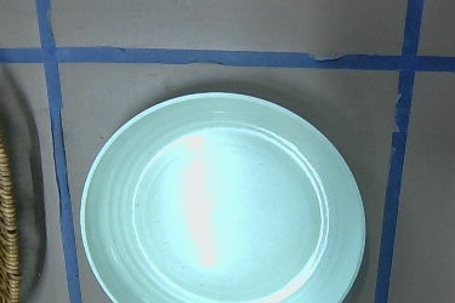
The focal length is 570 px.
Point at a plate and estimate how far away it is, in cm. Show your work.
Position in the image: (223, 218)
Edges: (81, 223), (364, 223)
Apparent span = 364 - 81 = 283 px
Actual span ≈ 19.6 cm
Depth = focal length * actual span / apparent span = 570 * 19.6 / 283 = 39.5 cm
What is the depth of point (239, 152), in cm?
38.7
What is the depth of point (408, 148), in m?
0.39
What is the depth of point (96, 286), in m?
0.44
